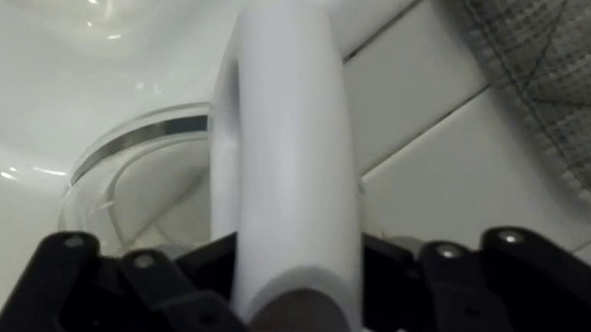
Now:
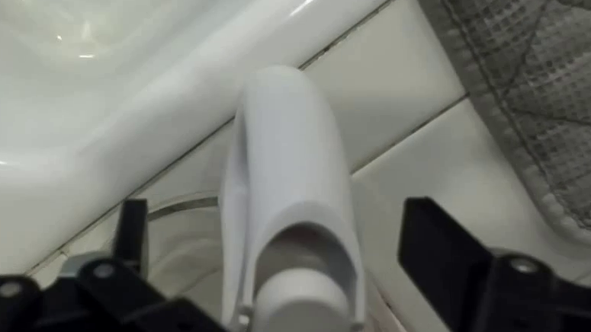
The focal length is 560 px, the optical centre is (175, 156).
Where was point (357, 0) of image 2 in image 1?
[380, 7]
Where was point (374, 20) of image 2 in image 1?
[398, 25]
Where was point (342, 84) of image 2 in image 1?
[368, 85]
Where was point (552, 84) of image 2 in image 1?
[571, 75]
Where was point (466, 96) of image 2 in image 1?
[487, 87]
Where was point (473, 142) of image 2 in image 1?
[494, 127]
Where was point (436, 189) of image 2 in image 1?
[459, 171]
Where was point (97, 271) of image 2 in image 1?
on the gripper
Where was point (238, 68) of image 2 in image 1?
hidden
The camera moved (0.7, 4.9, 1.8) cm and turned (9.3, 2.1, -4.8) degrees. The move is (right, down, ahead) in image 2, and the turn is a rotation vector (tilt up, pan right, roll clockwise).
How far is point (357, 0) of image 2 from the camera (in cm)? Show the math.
In image 1: (380, 7)
Lens distortion: small
With the camera's turn undone = (380, 7) rotated by (-9.3, -2.1, 4.8) degrees = (359, 118)
Shift in y = 118 - 0 = 118 px
Pixels from centre = 118 - 156 = -38 px
Depth = (focal length * move down - pixels from centre * move ahead) / shift = (560 * 4.9 - (-38) * 1.8) / 118 = (2744 - (-68.4)) / 118 = 2812.4 / 118 = 23.8 cm
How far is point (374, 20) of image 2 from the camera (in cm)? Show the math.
In image 1: (398, 25)
Lens distortion: small
With the camera's turn undone = (398, 25) rotated by (-9.3, -2.1, 4.8) degrees = (376, 137)
Shift in y = 137 - 20 = 117 px
Pixels from centre = 137 - 156 = -19 px
Depth = (focal length * move down - pixels from centre * move ahead) / shift = (560 * 4.9 - (-19) * 1.8) / 117 = (2744 - (-34.2)) / 117 = 2778.2 / 117 = 23.7 cm
